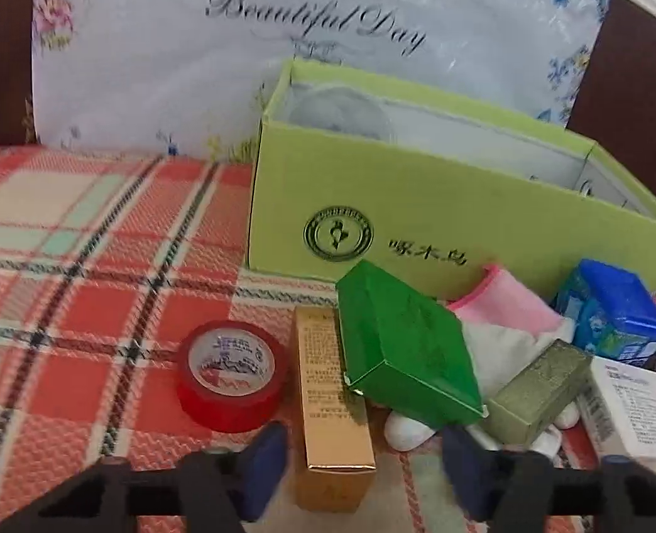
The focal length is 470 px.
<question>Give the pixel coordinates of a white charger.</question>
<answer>White charger not visible</answer>
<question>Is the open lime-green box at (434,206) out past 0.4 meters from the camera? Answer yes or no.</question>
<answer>No</answer>
